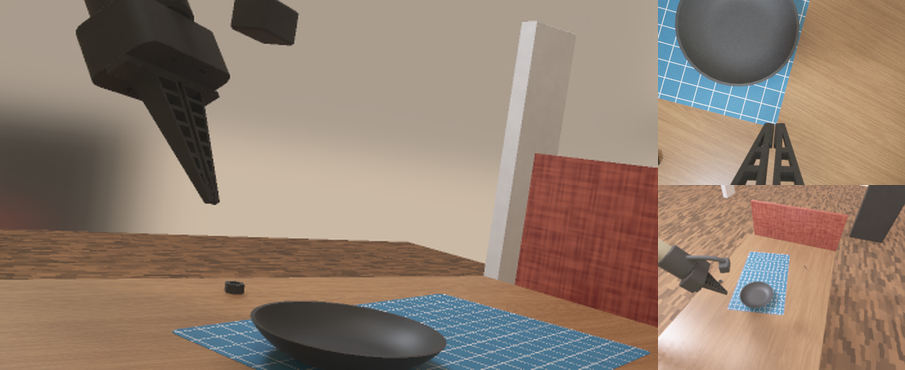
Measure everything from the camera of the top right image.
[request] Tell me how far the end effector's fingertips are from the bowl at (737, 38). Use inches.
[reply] 5.2 inches.
